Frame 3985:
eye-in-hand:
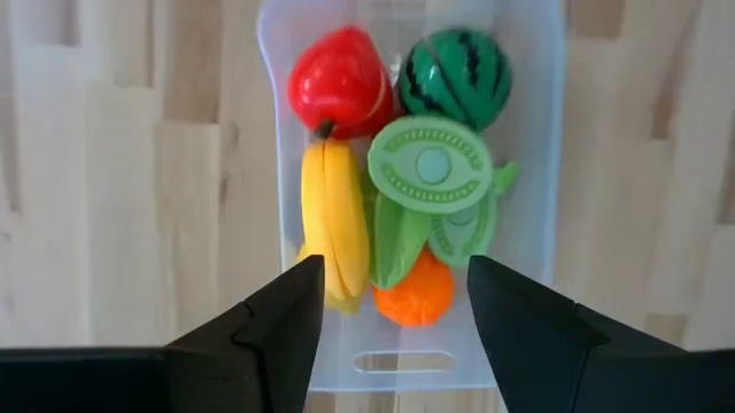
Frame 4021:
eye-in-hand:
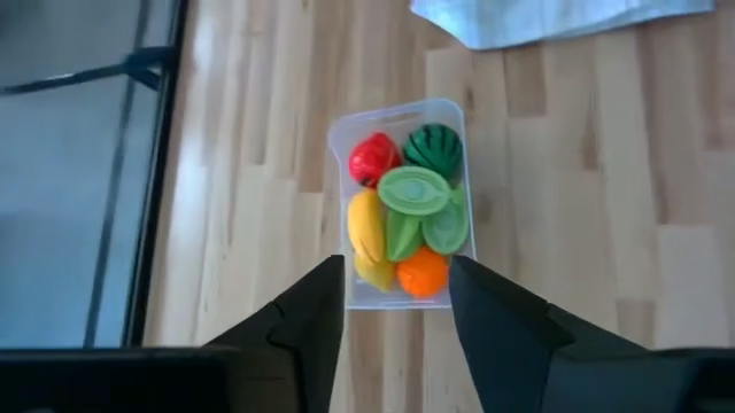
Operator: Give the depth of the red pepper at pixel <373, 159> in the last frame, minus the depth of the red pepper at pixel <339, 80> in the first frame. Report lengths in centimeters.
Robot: 20.6
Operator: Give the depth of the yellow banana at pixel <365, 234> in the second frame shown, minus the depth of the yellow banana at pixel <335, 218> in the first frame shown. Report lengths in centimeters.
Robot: 18.6
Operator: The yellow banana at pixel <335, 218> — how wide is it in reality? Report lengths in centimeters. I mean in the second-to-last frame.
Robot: 3.2
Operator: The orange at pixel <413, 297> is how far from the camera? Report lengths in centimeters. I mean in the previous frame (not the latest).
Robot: 22.6
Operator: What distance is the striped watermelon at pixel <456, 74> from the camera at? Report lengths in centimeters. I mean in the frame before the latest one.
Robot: 19.1
